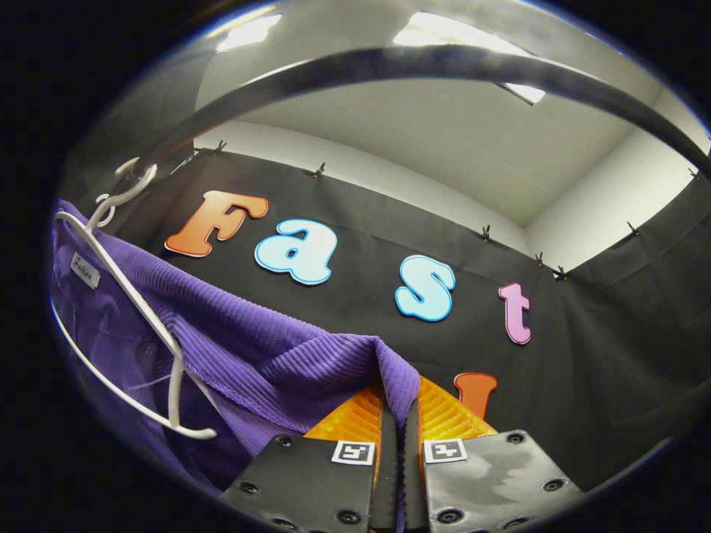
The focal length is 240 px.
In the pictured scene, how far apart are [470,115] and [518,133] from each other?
0.696 ft

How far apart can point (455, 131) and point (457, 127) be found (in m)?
0.020

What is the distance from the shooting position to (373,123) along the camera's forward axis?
0.775m

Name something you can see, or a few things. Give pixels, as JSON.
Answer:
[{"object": "rail", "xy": [439, 66]}]

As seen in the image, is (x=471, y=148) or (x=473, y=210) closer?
(x=471, y=148)

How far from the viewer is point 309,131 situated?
84.2cm

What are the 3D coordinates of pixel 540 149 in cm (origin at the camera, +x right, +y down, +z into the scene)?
(72.6, -56.7, 63.7)

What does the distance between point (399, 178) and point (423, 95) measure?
0.400 metres

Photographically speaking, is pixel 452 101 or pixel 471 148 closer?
pixel 452 101

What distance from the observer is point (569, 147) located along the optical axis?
1.819 feet

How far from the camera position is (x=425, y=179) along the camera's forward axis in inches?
36.13

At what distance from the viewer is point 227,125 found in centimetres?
69.2

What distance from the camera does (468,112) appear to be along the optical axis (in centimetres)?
62.9

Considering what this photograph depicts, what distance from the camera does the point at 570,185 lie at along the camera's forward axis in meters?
0.702

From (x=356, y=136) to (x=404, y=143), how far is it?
0.201 meters

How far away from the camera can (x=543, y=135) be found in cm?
57.5

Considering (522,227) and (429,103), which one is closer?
(429,103)

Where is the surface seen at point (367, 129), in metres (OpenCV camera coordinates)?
(0.022, -0.624, 0.803)
